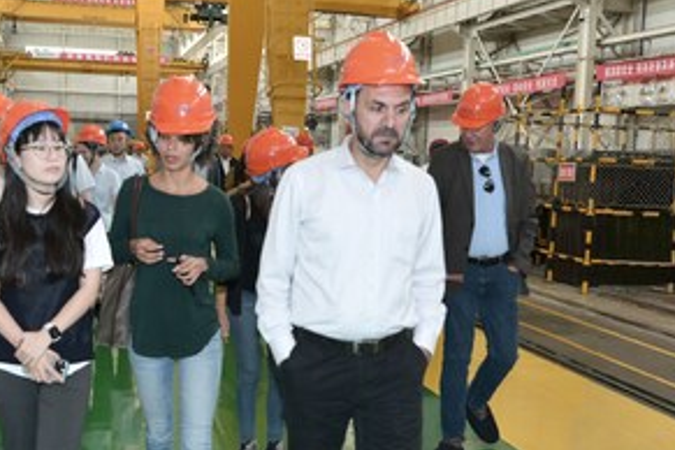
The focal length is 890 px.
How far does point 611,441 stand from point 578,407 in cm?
77

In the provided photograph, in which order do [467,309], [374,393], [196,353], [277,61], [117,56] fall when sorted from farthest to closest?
[117,56], [277,61], [467,309], [196,353], [374,393]

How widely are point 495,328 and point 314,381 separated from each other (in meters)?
2.47

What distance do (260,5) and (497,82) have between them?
14445mm

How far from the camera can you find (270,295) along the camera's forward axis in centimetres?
278

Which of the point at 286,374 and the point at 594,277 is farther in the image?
the point at 594,277

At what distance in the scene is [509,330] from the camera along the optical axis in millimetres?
5022

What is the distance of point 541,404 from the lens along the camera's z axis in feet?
20.5

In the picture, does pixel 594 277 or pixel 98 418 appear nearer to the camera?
pixel 98 418

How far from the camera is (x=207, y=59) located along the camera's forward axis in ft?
155

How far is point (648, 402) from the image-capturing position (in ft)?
20.9

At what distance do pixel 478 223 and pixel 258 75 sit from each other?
843 cm

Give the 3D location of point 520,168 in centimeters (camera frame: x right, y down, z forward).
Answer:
(102, -31, 501)

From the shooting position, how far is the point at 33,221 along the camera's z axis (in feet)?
9.73

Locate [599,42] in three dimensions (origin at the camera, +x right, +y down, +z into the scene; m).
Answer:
(6.10, -4.21, 21.30)

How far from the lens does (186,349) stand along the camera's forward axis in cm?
320

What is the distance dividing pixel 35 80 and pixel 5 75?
7.06 m

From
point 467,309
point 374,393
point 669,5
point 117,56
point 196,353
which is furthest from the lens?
point 117,56

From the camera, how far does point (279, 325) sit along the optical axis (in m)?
2.74

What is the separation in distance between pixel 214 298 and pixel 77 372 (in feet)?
1.98

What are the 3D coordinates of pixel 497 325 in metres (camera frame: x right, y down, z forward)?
(0.90, 0.57, 5.03)

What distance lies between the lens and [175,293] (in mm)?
3217

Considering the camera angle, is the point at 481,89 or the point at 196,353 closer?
the point at 196,353
